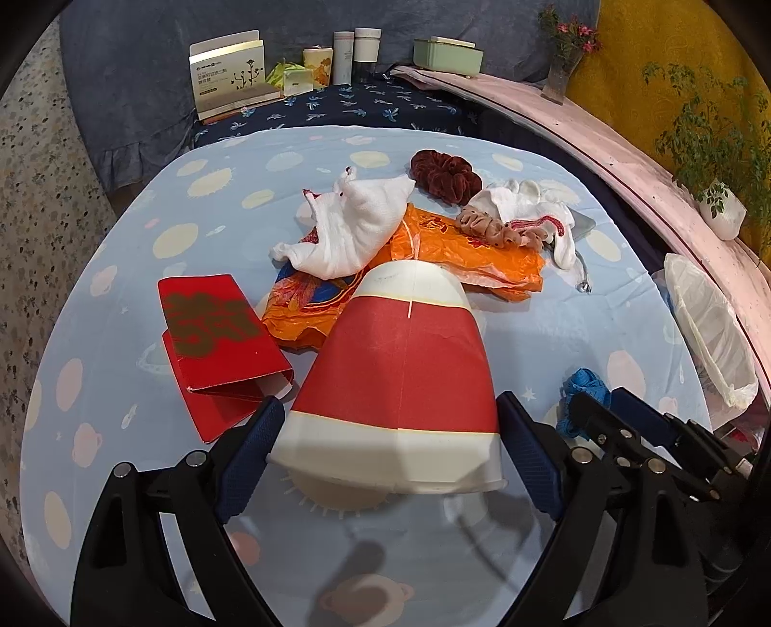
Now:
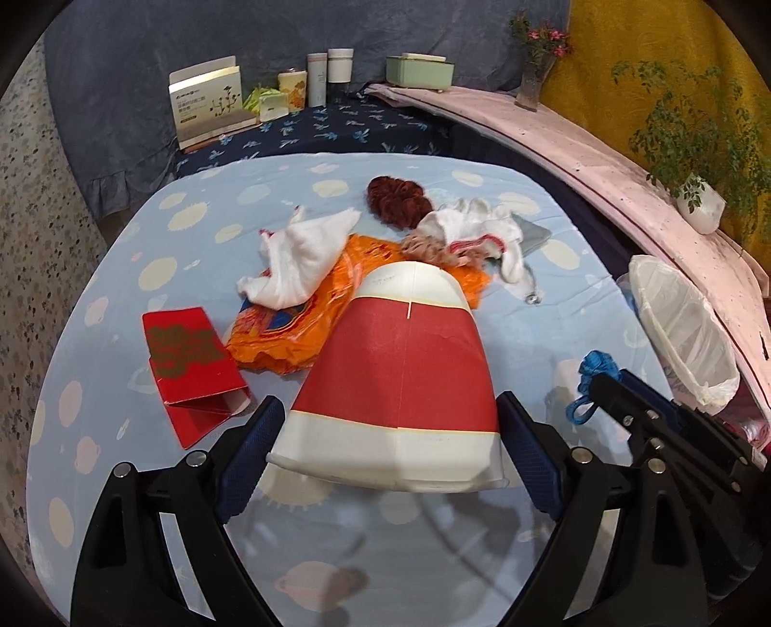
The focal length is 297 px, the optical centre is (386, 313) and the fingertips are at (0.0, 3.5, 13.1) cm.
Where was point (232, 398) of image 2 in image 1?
[268, 384]
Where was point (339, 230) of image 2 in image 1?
[398, 195]
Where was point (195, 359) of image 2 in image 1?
[225, 334]
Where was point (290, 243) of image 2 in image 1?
[342, 205]
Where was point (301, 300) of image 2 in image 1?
[354, 270]
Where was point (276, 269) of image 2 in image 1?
[324, 233]
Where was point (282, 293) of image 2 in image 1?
[332, 261]
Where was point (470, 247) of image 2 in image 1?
[529, 227]
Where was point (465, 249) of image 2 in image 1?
[524, 229]
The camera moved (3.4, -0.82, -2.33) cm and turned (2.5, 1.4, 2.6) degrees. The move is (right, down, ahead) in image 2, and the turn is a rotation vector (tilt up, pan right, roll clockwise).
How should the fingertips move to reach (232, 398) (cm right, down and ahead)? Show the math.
Match in image 1: (268, 384)
Lens distortion: too large to triangulate
Depth ≈ 16.7 cm
Right of the camera ≈ -9.9 cm
Down from the camera ≈ 5.5 cm
From the fingertips = (right, down, depth) − fingertips = (-9.9, 5.5, 16.7) − (0.0, 3.5, 13.1) = (-9.9, 2.0, 3.6) cm
Between the fingers? no
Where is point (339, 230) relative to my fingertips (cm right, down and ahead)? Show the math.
Match in image 1: (398, 195)
Lens distortion: small
With the camera's turn undone = (398, 195) rotated by (-2.5, -1.4, -2.6) degrees = (386, 210)
Parallax in x = 386 − 339 = 47 px
Pixels from centre = 386 − 386 = 0 px
Depth = (focal length × move right − pixels from centre × move ahead) ÷ parallax = (297 × 3.4 − 0 × (-2.33)) ÷ 47 = (1009.8 − 0) ÷ 47 = 1009.8 ÷ 47 = 21.5 cm
Right of the camera ≈ -3.5 cm
Down from the camera ≈ -6.2 cm
From the fingertips = (right, down, depth) − fingertips = (-3.5, -6.2, 21.5) − (0.0, 3.5, 13.1) = (-3.5, -9.7, 8.4) cm
Between the fingers? no
